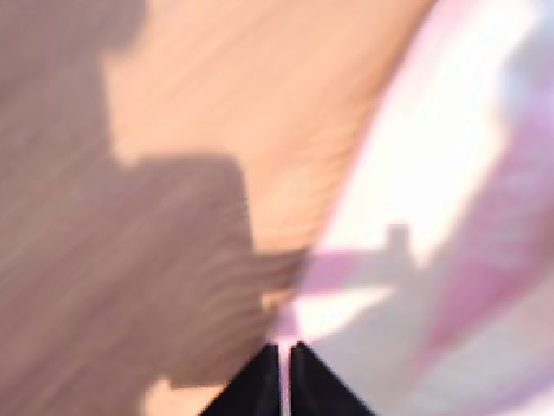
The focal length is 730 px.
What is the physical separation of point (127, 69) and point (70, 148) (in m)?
0.030

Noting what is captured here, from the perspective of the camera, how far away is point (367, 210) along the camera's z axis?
232 mm

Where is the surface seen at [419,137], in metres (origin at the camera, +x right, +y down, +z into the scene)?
(0.046, -0.023, 0.237)

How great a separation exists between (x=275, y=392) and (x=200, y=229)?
116 millimetres

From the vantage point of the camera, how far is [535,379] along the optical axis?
23.4 centimetres

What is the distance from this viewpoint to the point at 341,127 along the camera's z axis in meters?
0.234

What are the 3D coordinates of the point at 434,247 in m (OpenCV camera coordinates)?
(0.050, 0.013, 0.234)

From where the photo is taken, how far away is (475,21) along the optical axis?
0.244 m

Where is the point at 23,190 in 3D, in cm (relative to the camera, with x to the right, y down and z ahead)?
(-7.5, -0.5, 21.7)

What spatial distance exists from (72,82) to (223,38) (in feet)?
0.160

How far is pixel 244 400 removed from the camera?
0.107 m

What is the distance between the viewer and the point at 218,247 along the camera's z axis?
22.4 centimetres

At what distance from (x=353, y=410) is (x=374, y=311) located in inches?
4.99

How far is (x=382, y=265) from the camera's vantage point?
0.231m

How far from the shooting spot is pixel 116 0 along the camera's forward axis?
0.746ft

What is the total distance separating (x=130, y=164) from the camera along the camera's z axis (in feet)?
0.731

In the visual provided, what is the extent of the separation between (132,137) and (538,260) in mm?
135

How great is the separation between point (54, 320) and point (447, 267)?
0.122 m
